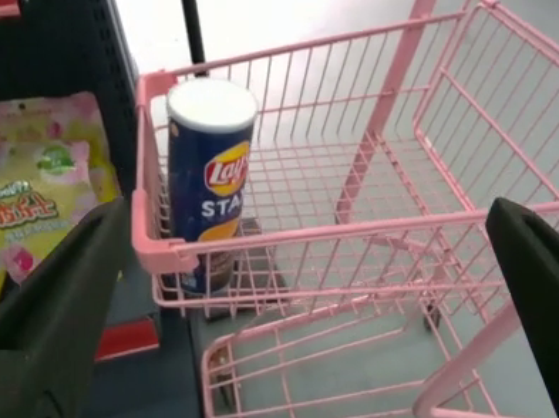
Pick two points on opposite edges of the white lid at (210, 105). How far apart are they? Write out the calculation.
True size ≈ 6.5 cm
Edge pixels: (168, 105), (256, 105)
Size in the image = 256 - 168 = 88 px
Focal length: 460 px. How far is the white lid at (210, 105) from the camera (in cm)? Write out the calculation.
Distance = focal length * true size / size in the image = 460 * 6.5 / 88 = 34.0 cm
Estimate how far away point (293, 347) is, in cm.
107.3
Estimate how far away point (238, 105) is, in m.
0.344
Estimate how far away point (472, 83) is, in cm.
199.5
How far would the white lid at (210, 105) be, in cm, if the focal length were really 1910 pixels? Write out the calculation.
Distance = focal length * true size / size in the image = 1910 * 6.5 / 88 = 141.1 cm
